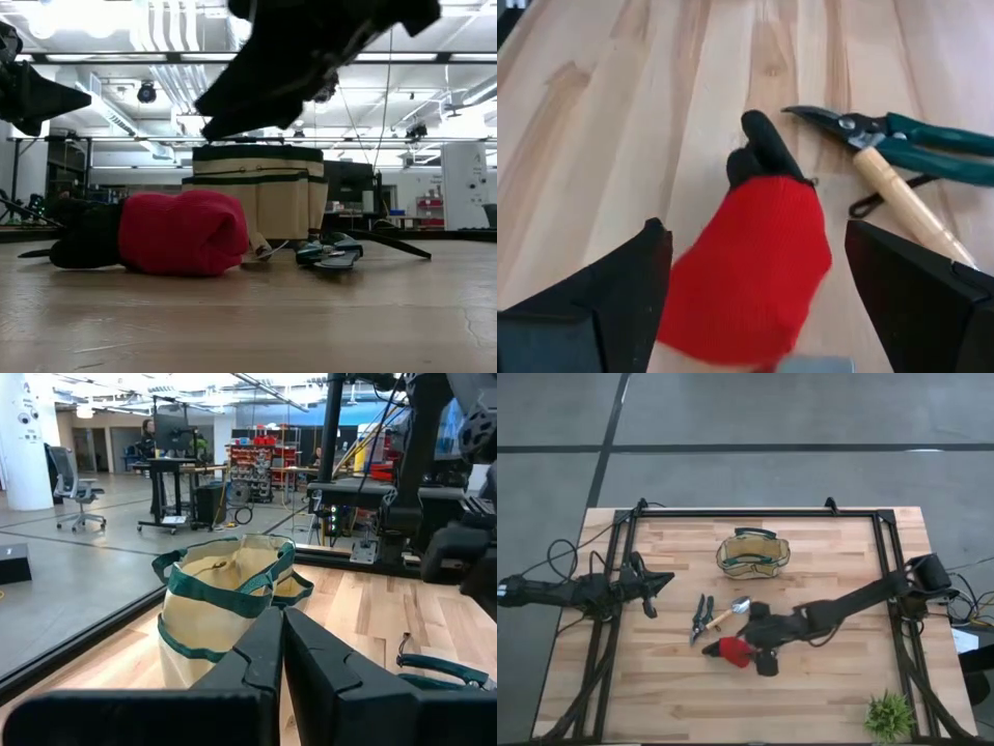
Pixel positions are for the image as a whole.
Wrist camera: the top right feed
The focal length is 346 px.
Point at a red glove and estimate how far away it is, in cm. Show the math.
Pixel: (753, 256)
Edge pixels: (705, 227), (821, 281)
Apparent size = √((821 - 705)² + (281 - 227)²) = 128 px
Physical size ≈ 6.2 cm
Depth = focal length × physical size / apparent size = 346 × 6.2 / 128 = 16.8 cm
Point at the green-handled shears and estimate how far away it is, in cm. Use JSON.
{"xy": [948, 165], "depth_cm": 22.6}
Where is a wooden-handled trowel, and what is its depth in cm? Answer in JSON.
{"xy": [910, 204], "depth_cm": 21.1}
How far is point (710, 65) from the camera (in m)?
0.30
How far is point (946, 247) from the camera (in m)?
0.20
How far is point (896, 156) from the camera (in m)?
0.23
